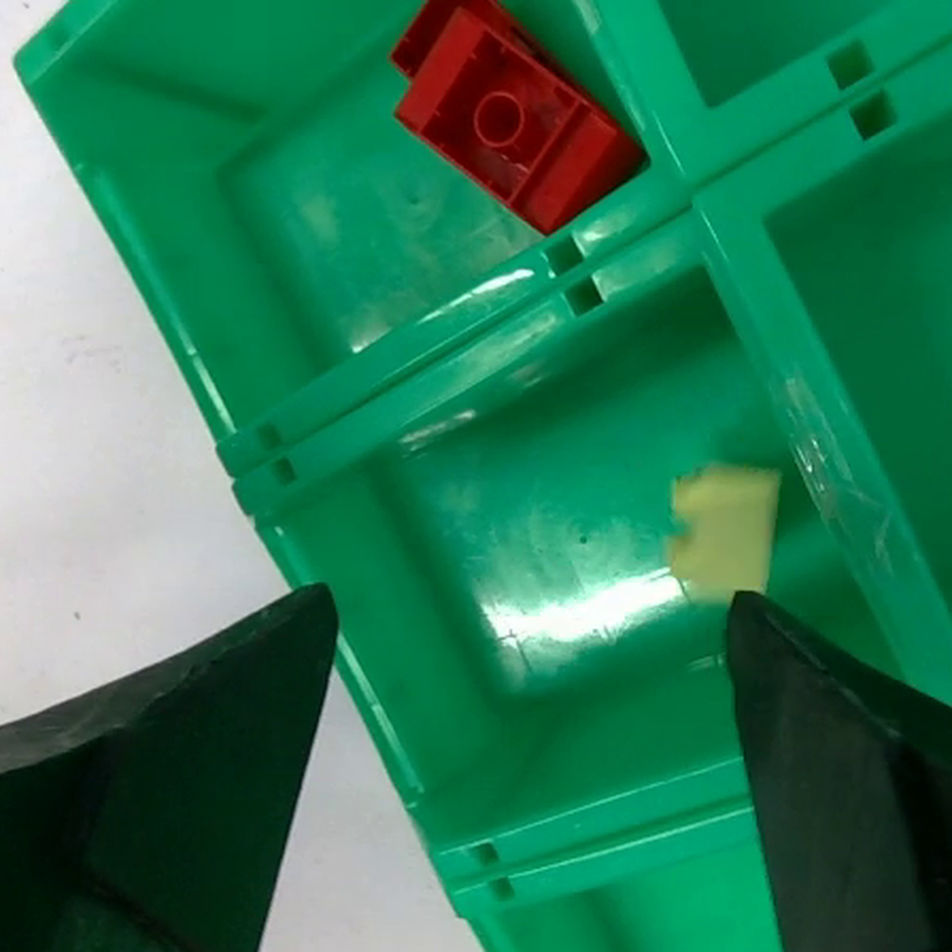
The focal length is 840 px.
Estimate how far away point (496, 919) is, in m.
0.259
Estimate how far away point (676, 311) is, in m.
0.221
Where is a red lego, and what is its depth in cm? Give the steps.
Position in the image: (489, 100)
Edge pixels: (455, 163), (555, 64)
Size in the image = sqrt((555 - 455)^2 + (163 - 64)^2) = 141 px
Physical size ≈ 3.4 cm
Depth = focal length * physical size / size in the image = 840 * 3.4 / 141 = 20.3 cm
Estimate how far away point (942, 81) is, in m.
0.142
